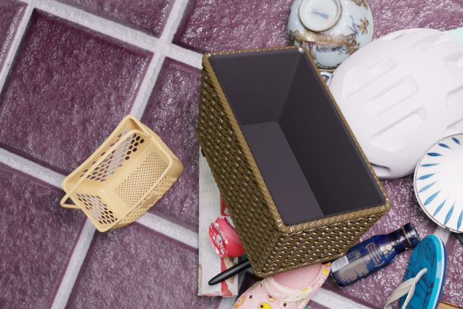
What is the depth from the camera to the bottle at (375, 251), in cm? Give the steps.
Edges: (332, 276), (417, 231)
Physical size across the view ≈ 16.2 cm
Size in the image = sqrt((417 - 332)^2 + (276 - 231)^2) = 96 px
Focal length ≈ 670 px
Depth = focal length * physical size / size in the image = 670 * 16.2 / 96 = 113.1 cm
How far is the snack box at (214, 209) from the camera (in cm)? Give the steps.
Edges: (200, 152), (198, 295)
Physical size across the view ≈ 25.3 cm
Size in the image = sqrt((200 - 198)^2 + (295 - 152)^2) = 143 px
Depth = focal length * physical size / size in the image = 670 * 25.3 / 143 = 118.5 cm
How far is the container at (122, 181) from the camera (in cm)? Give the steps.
Edges: (145, 124), (64, 207)
Physical size across the view ≈ 20.3 cm
Size in the image = sqrt((145 - 64)^2 + (207 - 124)^2) = 116 px
Depth = focal length * physical size / size in the image = 670 * 20.3 / 116 = 117.2 cm
